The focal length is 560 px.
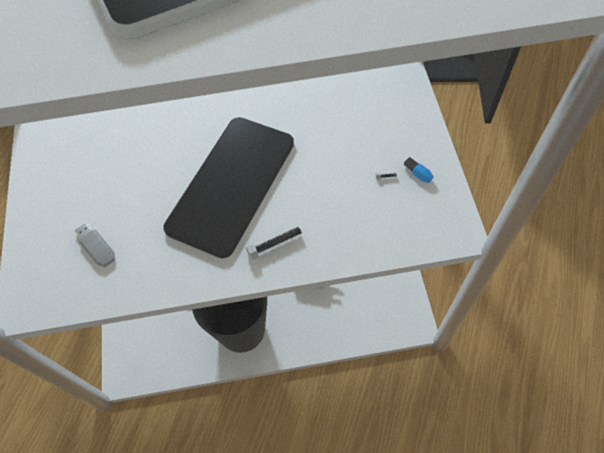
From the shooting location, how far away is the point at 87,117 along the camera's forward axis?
1.887 feet

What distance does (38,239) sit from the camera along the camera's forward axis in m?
0.509

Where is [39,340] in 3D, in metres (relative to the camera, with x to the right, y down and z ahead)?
(-0.345, 0.149, 0.742)

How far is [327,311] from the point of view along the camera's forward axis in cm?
73.2

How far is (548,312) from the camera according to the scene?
2.400 ft

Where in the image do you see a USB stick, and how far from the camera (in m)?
[95,245], 0.495 m

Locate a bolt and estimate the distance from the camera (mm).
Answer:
(272, 243), 487 mm

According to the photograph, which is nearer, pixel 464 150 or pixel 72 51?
pixel 72 51

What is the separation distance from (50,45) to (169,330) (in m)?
0.515

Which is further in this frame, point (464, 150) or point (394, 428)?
point (464, 150)

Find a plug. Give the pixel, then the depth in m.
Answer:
(418, 170), 0.515 m

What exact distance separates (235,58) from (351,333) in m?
0.515

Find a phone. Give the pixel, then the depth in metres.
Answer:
(229,187), 0.518 metres

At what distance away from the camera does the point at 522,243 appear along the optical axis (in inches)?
30.72

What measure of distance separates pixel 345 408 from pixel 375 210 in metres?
0.293

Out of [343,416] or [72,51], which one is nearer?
[72,51]

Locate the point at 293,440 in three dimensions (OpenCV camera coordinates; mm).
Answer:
(-10, 253, 669)

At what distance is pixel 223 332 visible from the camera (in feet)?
2.363

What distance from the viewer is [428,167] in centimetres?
52.9

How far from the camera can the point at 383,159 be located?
0.536 metres

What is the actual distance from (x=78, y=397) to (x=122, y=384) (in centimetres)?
8.0
